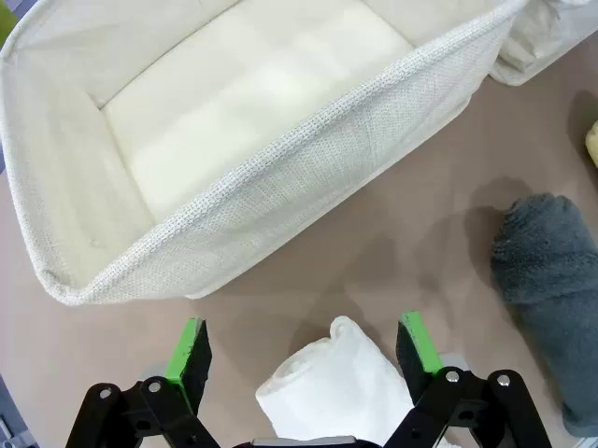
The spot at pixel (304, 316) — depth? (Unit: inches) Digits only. 9.3
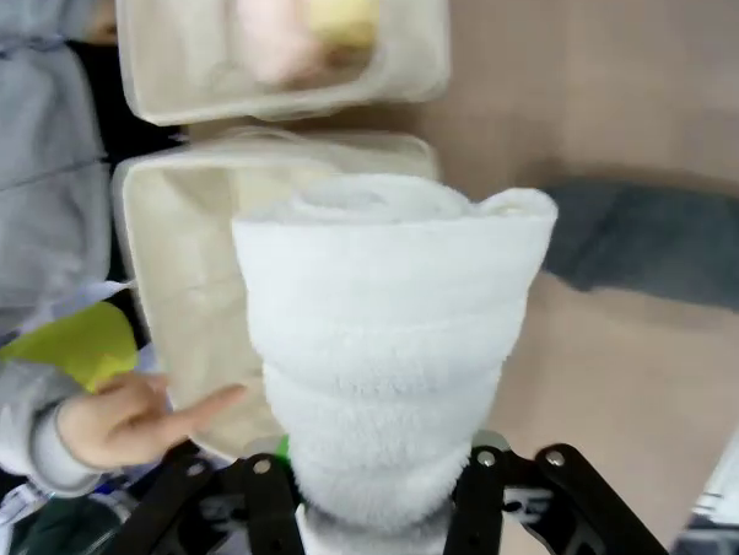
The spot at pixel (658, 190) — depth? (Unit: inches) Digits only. 9.5
